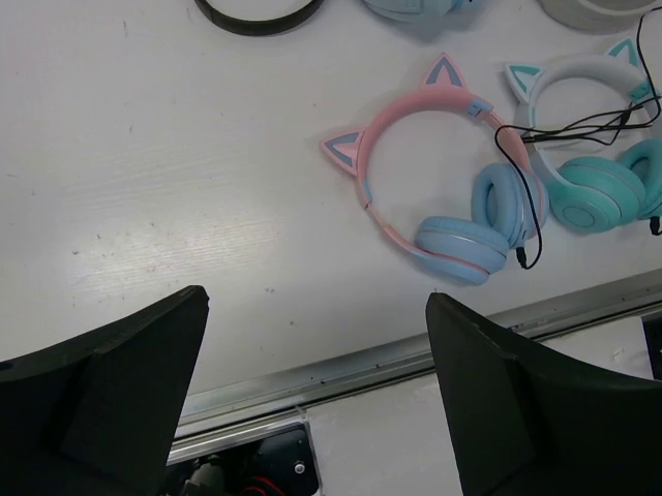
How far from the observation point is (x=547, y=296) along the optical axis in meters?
0.464

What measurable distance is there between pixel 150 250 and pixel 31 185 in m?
0.125

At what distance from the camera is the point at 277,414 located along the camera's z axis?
41.4 centimetres

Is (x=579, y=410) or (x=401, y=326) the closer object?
(x=579, y=410)

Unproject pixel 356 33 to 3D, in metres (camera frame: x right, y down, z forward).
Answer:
(0.027, -0.237, 0.438)

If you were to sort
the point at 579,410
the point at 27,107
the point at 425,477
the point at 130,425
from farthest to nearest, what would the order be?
the point at 425,477 > the point at 27,107 > the point at 130,425 > the point at 579,410

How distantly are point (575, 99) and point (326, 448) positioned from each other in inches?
19.12

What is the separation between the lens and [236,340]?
16.10 inches

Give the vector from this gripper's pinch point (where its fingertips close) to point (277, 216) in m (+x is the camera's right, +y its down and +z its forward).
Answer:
(-0.049, -0.053, 0.270)

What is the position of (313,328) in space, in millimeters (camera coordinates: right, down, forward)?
(-18, 79, 422)

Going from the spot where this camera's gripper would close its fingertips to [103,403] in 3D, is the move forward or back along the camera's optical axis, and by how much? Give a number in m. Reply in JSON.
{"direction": "back", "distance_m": 0.065}

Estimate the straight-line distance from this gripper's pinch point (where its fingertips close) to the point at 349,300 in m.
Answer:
0.282

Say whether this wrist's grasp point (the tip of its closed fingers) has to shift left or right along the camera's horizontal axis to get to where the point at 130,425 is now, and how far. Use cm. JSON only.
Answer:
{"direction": "left", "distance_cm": 4.2}

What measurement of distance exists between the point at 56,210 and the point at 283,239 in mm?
219

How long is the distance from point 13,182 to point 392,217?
37.2 centimetres

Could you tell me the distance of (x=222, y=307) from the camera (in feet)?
1.338

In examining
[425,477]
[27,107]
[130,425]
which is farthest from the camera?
[425,477]

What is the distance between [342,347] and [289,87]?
27.9cm

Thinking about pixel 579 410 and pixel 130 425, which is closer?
pixel 579 410

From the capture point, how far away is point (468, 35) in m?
0.459

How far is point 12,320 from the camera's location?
376 millimetres

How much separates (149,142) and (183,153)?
3.4 cm

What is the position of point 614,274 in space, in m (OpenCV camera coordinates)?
(0.338, 0.027, 0.479)

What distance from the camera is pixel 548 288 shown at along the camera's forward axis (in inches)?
18.28

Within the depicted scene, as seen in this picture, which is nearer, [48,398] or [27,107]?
[48,398]

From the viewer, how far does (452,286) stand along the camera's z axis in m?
0.446

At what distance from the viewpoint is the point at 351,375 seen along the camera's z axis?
0.426 metres
